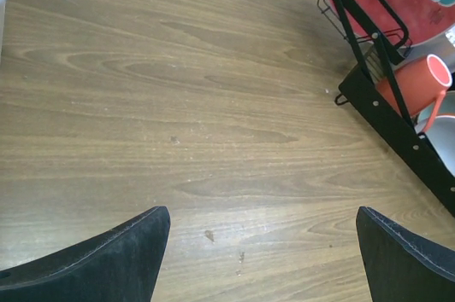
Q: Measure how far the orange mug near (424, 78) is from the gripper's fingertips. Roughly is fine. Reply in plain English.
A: 0.44 metres away.
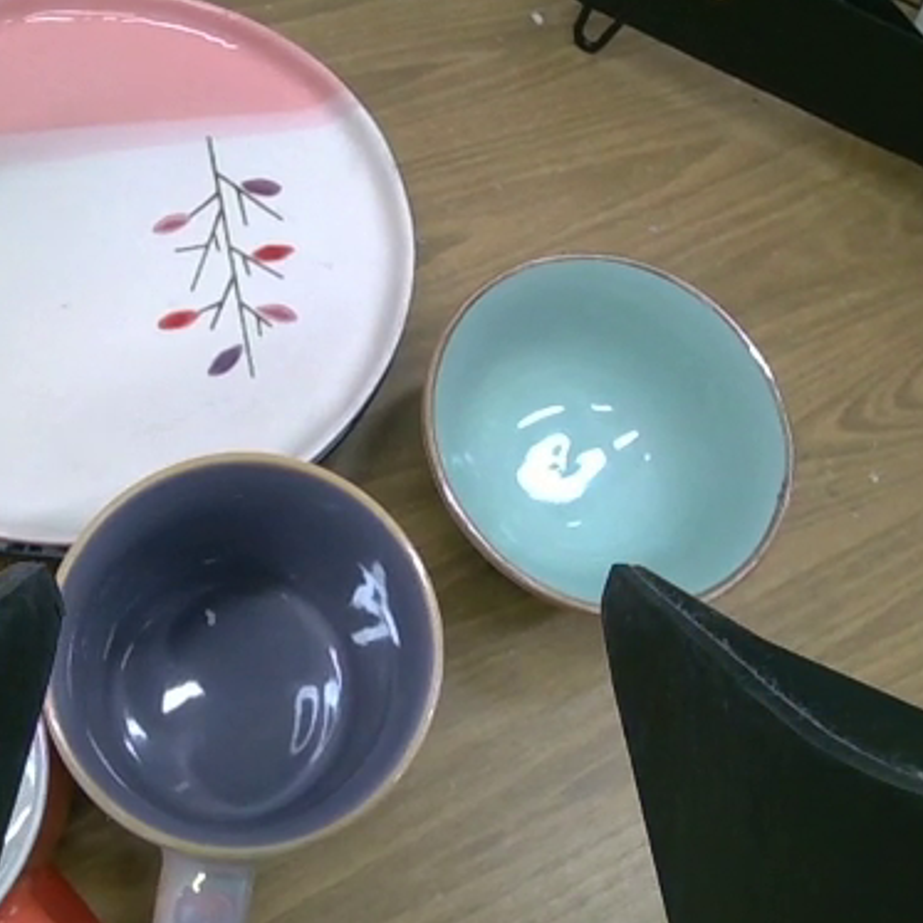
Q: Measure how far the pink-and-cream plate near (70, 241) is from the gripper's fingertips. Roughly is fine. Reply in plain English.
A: 0.21 metres away.
